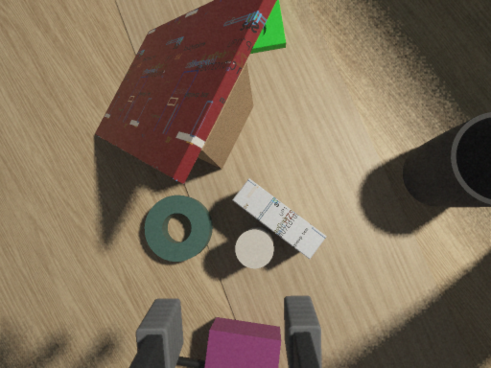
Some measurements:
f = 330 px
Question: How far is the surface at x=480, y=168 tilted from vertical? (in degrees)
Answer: 2

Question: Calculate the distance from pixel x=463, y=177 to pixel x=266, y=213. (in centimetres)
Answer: 22.3

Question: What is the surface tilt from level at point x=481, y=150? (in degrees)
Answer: 88

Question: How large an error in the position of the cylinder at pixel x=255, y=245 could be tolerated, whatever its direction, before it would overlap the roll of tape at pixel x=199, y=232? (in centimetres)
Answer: 3.4

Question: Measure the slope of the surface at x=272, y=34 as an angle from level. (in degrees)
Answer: 0

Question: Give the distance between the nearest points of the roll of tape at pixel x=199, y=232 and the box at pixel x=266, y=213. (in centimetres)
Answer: 3.5

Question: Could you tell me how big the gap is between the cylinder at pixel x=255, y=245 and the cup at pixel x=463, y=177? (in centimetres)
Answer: 15.3

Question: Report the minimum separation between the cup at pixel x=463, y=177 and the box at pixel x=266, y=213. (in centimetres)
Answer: 10.7

